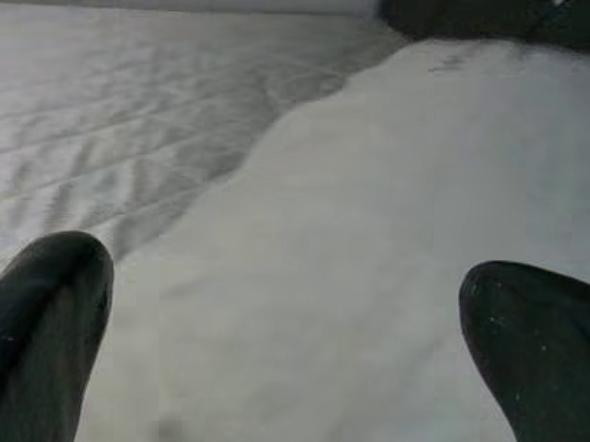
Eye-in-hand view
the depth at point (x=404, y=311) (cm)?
23.7 cm.

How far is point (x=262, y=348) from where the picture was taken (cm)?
24.1 cm.

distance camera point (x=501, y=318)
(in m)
0.094 m.

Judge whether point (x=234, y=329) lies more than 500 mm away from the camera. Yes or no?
No.

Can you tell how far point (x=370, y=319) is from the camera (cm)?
23.7 cm.

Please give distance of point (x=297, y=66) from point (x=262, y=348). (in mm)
826 mm.

